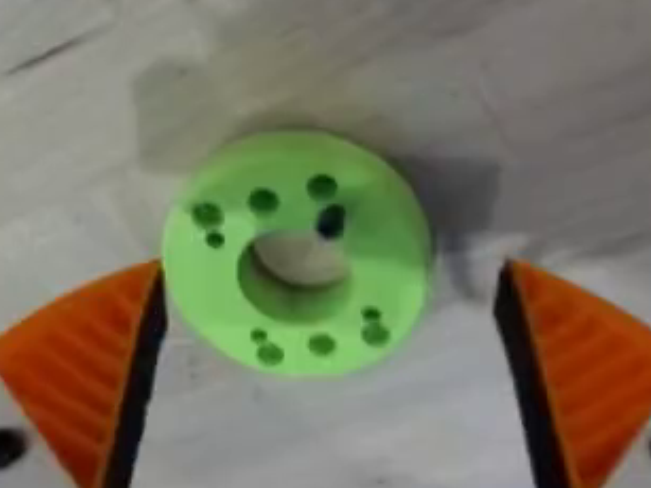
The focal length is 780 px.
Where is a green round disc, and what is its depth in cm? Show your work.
Pixel: (297, 329)
Edges: (162, 253), (431, 253)
Apparent span = 431 - 162 = 269 px
Actual span: about 8.7 cm
Distance from the camera = focal length * actual span / apparent span = 780 * 8.7 / 269 = 25.2 cm
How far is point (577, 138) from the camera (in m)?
0.24
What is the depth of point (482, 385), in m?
0.29
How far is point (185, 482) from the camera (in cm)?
34.2
